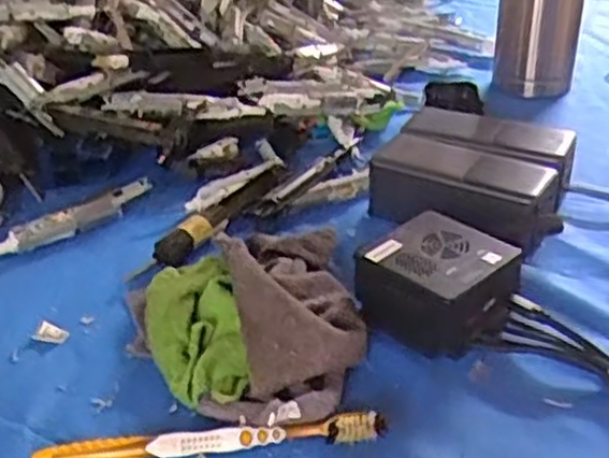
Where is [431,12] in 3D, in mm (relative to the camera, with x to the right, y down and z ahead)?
(155, -264, 1002)

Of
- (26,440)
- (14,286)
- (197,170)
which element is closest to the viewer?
(26,440)

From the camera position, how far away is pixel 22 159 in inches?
26.51

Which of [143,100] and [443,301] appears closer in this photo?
[443,301]

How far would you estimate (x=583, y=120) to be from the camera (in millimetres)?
767

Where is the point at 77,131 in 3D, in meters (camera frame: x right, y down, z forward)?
(-0.183, -0.078, 0.663)

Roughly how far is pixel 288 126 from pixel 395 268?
0.278 meters

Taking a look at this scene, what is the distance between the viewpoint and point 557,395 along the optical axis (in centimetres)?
45.4

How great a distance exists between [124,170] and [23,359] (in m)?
0.229

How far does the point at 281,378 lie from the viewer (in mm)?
453

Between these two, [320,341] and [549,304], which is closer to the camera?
[320,341]

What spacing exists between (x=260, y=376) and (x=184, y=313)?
0.217 ft

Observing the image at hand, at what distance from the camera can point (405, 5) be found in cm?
101.4

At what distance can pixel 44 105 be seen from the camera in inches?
25.92

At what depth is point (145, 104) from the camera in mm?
676

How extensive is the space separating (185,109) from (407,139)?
0.612 ft

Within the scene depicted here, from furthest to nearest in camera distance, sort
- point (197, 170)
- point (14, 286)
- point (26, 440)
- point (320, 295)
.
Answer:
point (197, 170), point (14, 286), point (320, 295), point (26, 440)

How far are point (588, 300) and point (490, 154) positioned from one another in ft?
0.441

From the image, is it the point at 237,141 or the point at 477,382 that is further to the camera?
the point at 237,141

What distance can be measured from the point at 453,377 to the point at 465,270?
64 mm

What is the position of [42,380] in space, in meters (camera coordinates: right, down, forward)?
(-0.156, 0.090, 0.483)

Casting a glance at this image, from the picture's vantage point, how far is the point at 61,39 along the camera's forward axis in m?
0.705

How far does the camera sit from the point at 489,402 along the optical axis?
452 millimetres
